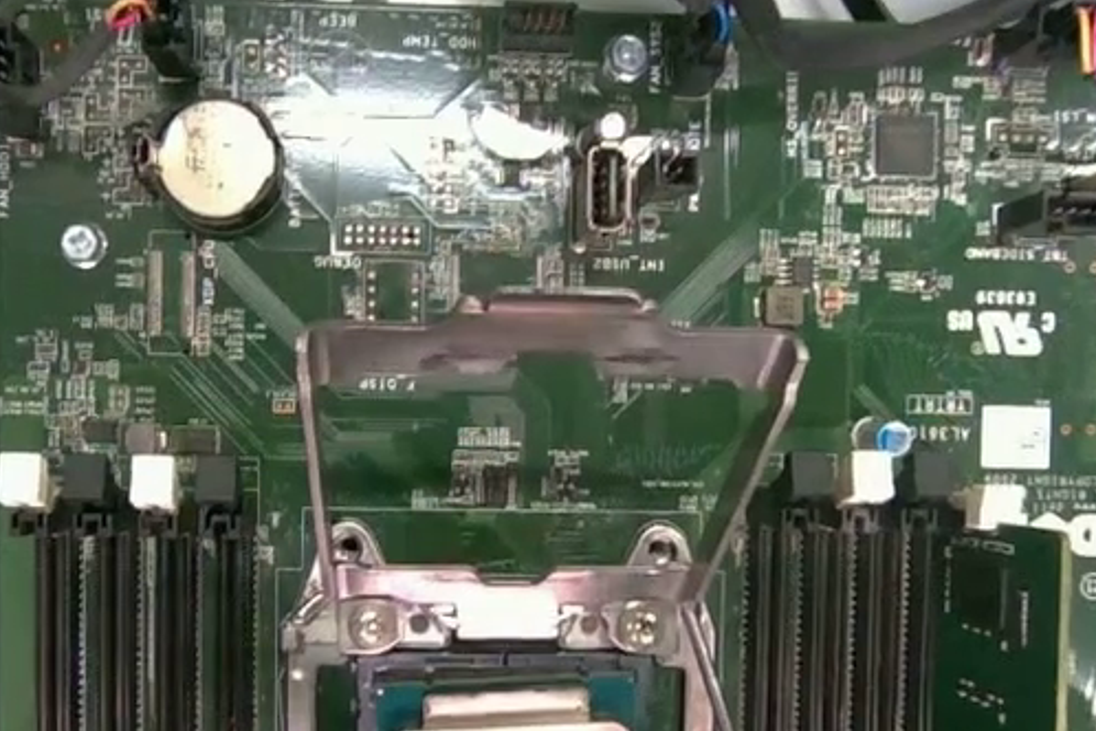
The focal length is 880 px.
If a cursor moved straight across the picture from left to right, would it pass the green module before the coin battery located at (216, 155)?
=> no
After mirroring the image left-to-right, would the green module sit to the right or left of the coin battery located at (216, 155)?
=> left
